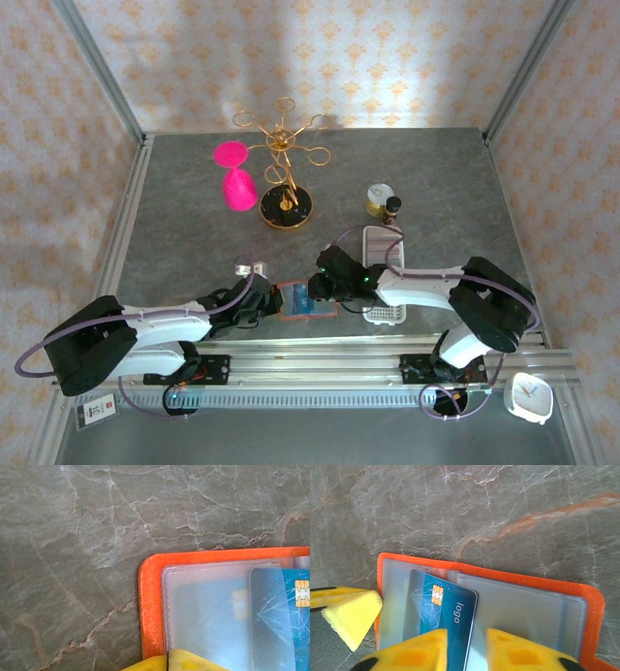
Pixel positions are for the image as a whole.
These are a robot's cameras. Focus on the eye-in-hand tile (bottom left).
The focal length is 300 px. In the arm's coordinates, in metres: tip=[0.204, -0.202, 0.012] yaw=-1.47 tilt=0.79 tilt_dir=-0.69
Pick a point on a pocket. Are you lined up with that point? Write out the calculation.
Pocket: pixel (214, 629)
Going straight down, the gripper lands at: (164, 664)
Offset right in the image ≈ 0.018 m
Offset up in the image ≈ 0.010 m
Image right, in the arm's axes = (cos(yaw), sin(yaw)) = (cos(-1.47), sin(-1.47)) = (0.101, -0.995)
Image up, in the arm's axes = (-sin(yaw), cos(yaw)) = (0.995, 0.101)
Move = offset right × image right + offset up × image up = 0.018 × (0.101, -0.995) + 0.010 × (0.995, 0.101) = (0.012, -0.017) m
Target = tip + move = (0.204, -0.202) + (0.012, -0.017) = (0.216, -0.219) m
Distance to move = √(0.012² + (-0.017)²) = 0.021 m
Lined up (within 0.02 m)? 0.021 ≥ 0.02, so no
